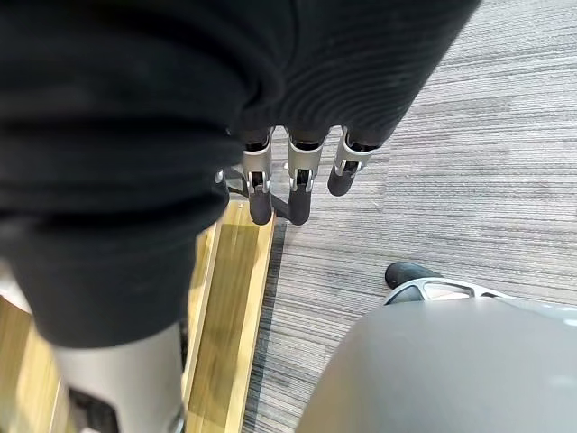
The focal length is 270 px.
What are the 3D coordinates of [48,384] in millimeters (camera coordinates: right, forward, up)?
(-224, 260, -153)

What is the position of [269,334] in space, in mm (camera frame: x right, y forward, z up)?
(-26, 627, -248)

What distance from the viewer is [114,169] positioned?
0.041 meters

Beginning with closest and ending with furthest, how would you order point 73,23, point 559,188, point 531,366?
point 73,23, point 531,366, point 559,188

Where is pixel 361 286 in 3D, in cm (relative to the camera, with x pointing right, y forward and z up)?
(16.4, 54.9, -12.1)

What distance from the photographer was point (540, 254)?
1.405ft

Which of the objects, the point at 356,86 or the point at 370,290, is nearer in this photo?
the point at 356,86

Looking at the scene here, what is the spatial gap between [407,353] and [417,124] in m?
0.545

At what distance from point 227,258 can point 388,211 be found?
34.5 cm

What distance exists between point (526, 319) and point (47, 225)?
0.192m

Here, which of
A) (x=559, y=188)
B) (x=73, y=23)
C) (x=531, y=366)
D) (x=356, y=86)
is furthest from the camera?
(x=559, y=188)

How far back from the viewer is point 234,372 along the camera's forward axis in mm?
540

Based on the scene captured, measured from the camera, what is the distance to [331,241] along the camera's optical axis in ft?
1.943

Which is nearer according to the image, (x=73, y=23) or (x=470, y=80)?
(x=73, y=23)

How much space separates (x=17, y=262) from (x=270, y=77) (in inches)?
2.14

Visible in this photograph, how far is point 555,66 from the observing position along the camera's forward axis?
0.453 m

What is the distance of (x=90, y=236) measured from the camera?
0.143ft

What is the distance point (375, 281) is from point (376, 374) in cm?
45.5

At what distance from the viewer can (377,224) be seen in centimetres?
55.3

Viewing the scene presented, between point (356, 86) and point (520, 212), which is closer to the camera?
point (356, 86)

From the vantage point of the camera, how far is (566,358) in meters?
0.106

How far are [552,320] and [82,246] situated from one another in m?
0.201

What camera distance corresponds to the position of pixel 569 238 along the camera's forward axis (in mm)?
414
